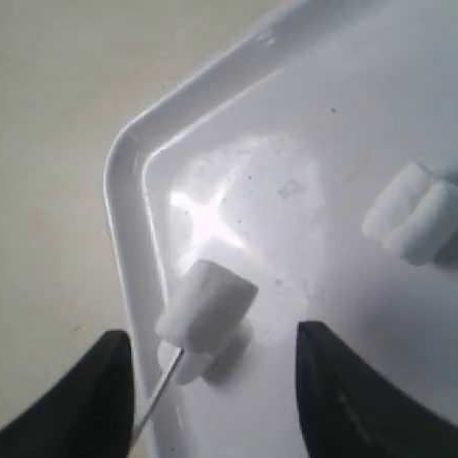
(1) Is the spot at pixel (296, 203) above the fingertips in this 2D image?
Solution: yes
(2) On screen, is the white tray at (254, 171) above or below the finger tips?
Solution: above
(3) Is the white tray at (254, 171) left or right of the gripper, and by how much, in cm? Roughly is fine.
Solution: 2 right
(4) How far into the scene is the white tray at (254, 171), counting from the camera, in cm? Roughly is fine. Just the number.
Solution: 20
